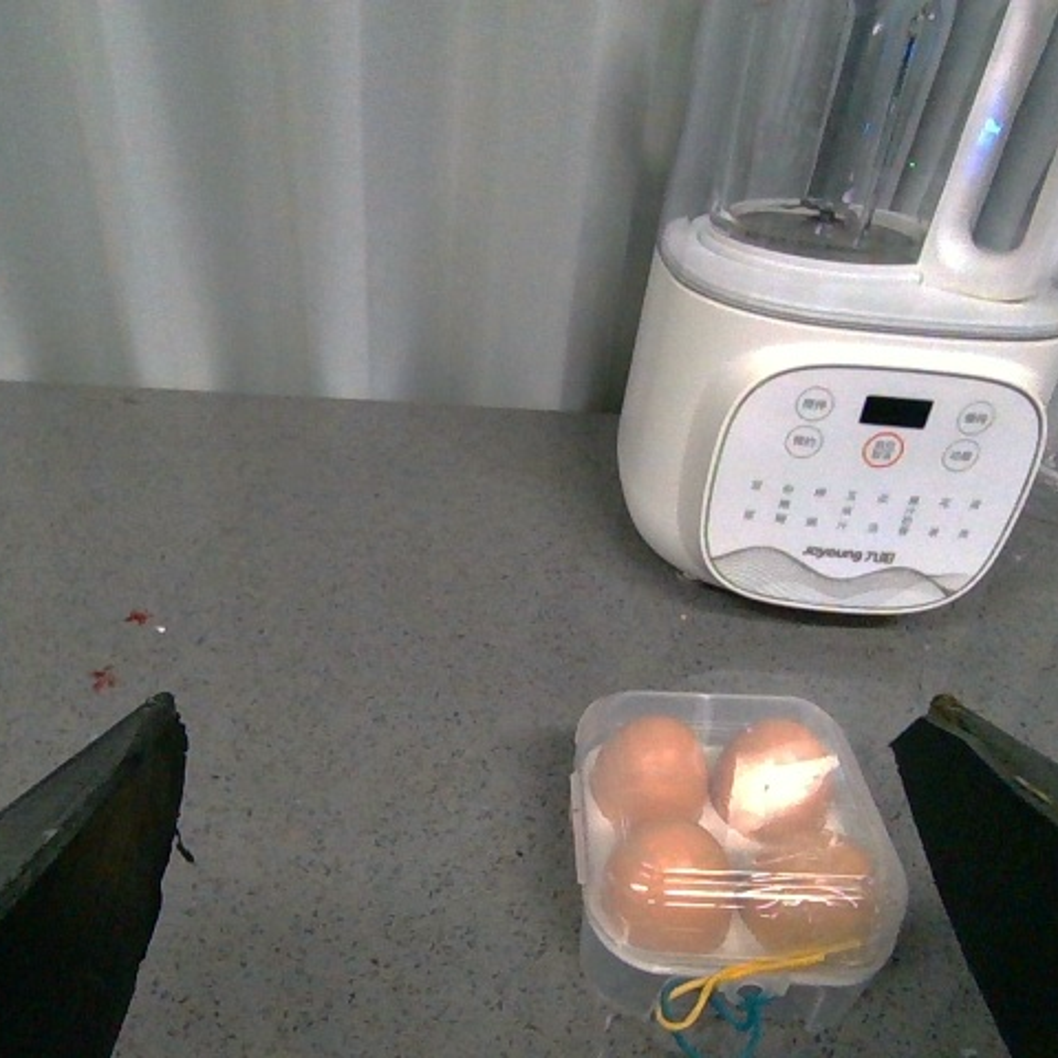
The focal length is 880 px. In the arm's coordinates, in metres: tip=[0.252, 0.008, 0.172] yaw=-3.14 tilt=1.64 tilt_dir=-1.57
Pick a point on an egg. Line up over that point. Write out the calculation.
Egg: pixel (770, 787)
Going straight down, the gripper lands: below the picture
Error right in the picture ≈ 0.104 m
Error up in the picture ≈ 0.159 m
Picture right, in the arm's axes = (cos(yaw), sin(yaw)) = (cos(-3.14), sin(-3.14)) = (-1.000, -0.002)
Picture up, in the arm's axes = (-sin(yaw), cos(yaw)) = (0.002, -1.000)
Move = error right × picture right + error up × picture up = 0.104 × (-1.000, -0.002) + 0.159 × (0.002, -1.000) = (-0.104, -0.159) m
Target = tip + move = (0.252, 0.008) + (-0.104, -0.159) = (0.148, -0.151) m
Length of the move = √((-0.104)² + (-0.159)²) = 0.190 m
Lined up already (within 0.02 m)? 0.190 ≥ 0.02, so no
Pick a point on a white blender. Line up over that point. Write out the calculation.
White blender: pixel (858, 331)
Going straight down, the gripper lands: below the picture
Error right in the picture ≈ 0.168 m
Error up in the picture ≈ 0.309 m
Picture right, in the arm's axes = (cos(yaw), sin(yaw)) = (cos(-3.14), sin(-3.14)) = (-1.000, -0.002)
Picture up, in the arm's axes = (-sin(yaw), cos(yaw)) = (0.002, -1.000)
Move = error right × picture right + error up × picture up = 0.168 × (-1.000, -0.002) + 0.309 × (0.002, -1.000) = (-0.167, -0.309) m
Target = tip + move = (0.252, 0.008) + (-0.167, -0.309) = (0.085, -0.301) m
Length of the move = √((-0.167)² + (-0.309)²) = 0.351 m
Lined up already (within 0.02 m)? 0.351 ≥ 0.02, so no
